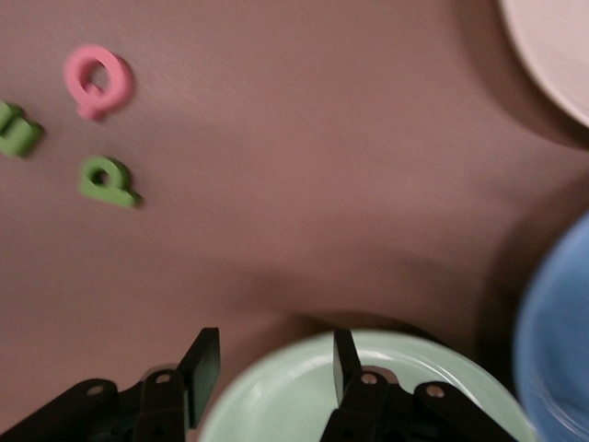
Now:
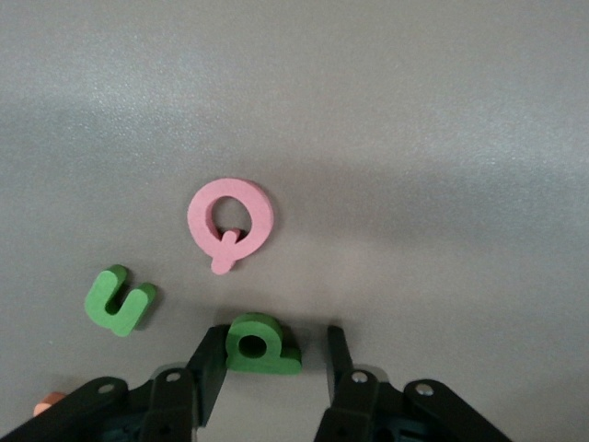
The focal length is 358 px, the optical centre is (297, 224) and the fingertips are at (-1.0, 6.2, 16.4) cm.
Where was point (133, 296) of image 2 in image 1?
[20, 126]
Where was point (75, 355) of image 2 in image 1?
out of view
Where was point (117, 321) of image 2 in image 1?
[7, 145]
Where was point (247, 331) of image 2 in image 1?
[99, 165]
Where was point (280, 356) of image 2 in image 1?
[120, 189]
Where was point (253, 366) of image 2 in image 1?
[100, 194]
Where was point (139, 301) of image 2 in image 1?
[24, 130]
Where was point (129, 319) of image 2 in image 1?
[14, 143]
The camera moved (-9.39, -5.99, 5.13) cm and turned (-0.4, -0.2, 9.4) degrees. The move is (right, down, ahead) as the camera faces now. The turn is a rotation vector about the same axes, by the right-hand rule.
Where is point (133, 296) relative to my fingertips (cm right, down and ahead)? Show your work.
Same point in image 1: (20, 126)
Lens distortion: small
With the camera's turn undone = (20, 126) rotated by (0.4, 0.2, -9.4) degrees = (9, 170)
Parallax in y = 170 - 296 = -126 px
Pixels from centre = 170 - 224 = -54 px
Depth = (focal length * move down - pixels from centre * move ahead) / parallax = (358 * (-5.99) - (-54) * 5.13) / (-126) = (-2144.42 - (-277.02)) / (-126) = -1867.4 / (-126) = 14.8 cm
Right of the camera = (x - centre x) * depth / focal length = (133 - 297) * 14.8 / 358 = -6.8 cm
Down from the camera = (y - centre y) * depth / focal length = (296 - 224) * 14.8 / 358 = 3.0 cm
From the fingertips = (right, down, depth) - fingertips = (-6.8, 3.0, 14.8) - (-1.0, 6.2, 16.4) = (-5.8, -3.2, -1.6) cm
Between the fingers? no
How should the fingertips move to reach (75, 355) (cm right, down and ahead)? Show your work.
Same point in image 1: out of view, so can't triangulate
Estimated depth: about 16.1 cm
Right of the camera: about -10.1 cm
Down from the camera: about 6.0 cm
From the fingertips = (right, down, depth) - fingertips = (-10.1, 6.0, 16.1) - (-1.0, 6.2, 16.4) = (-9.1, -0.2, -0.3) cm
Between the fingers? no
